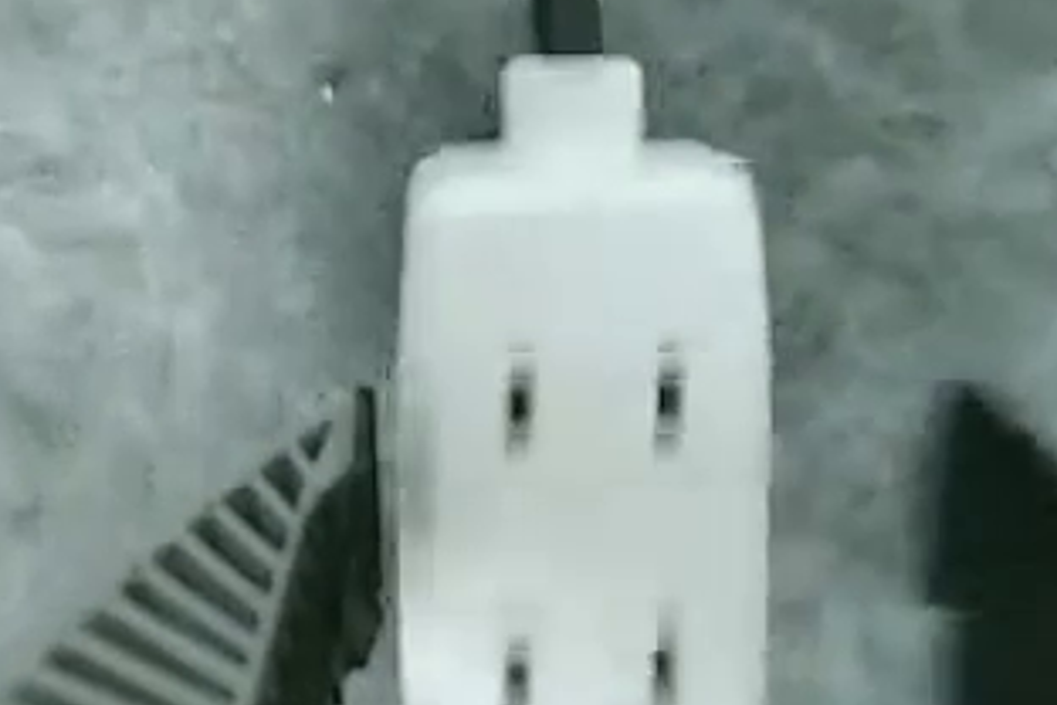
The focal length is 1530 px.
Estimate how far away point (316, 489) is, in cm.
10.7
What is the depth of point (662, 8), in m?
0.14
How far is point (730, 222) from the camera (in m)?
0.12
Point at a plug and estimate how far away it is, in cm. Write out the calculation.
Position in the image: (584, 418)
Opposite edges: (394, 427), (770, 427)
Size in the image = 770 - 394 = 376 px
Actual size: about 3.0 cm
Depth = focal length * actual size / size in the image = 1530 * 3.0 / 376 = 12.2 cm
